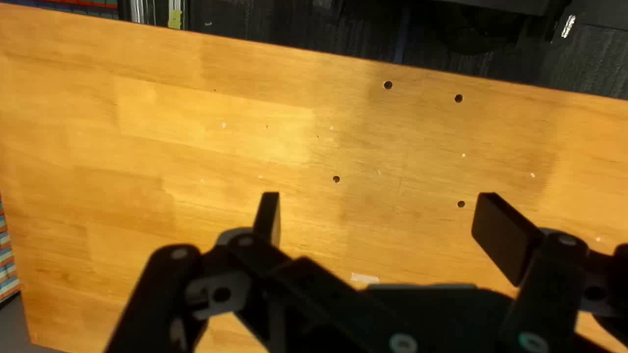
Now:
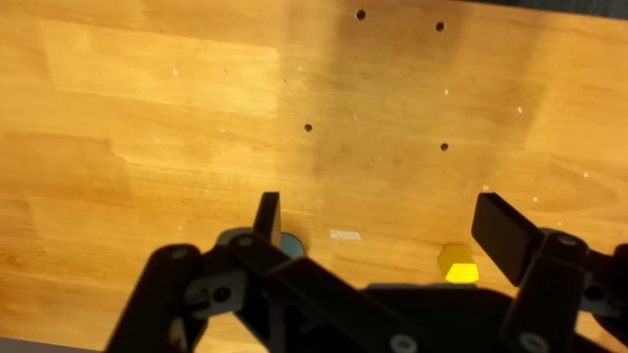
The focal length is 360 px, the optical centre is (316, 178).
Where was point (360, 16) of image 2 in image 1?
[387, 86]
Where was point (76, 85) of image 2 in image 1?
[139, 131]
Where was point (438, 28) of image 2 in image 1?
[457, 100]
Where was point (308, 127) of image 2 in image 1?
[336, 178]
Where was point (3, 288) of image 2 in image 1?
[53, 301]
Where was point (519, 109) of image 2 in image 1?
[532, 174]
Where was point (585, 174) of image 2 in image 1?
[597, 239]
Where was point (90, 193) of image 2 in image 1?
[139, 223]
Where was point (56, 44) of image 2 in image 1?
[127, 97]
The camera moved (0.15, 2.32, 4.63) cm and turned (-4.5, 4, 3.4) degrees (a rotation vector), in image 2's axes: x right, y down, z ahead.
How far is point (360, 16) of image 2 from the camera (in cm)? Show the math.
Match in image 1: (387, 86)
Lens distortion: small
Corrected for the turn = (387, 86) rotated by (4.5, -4, -3.4) degrees = (356, 53)
Disparity in y = 53 - 16 = 37 px
Pixels from centre = 53 - 178 = -125 px
Depth = (focal length * move down - pixels from centre * move ahead) / disparity = (360 * 2.32 - (-125) * 4.63) / 37 = (835.2 - (-578.75)) / 37 = 1413.95 / 37 = 38.2 cm
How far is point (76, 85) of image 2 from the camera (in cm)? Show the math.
Match in image 1: (139, 131)
Lens distortion: small
Corrected for the turn = (139, 131) rotated by (4.5, -4, -3.4) degrees = (101, 111)
Disparity in y = 111 - 85 = 26 px
Pixels from centre = 111 - 178 = -67 px
Depth = (focal length * move down - pixels from centre * move ahead) / disparity = (360 * 2.32 - (-67) * 4.63) / 26 = (835.2 - (-310.21)) / 26 = 1145.41 / 26 = 44.1 cm
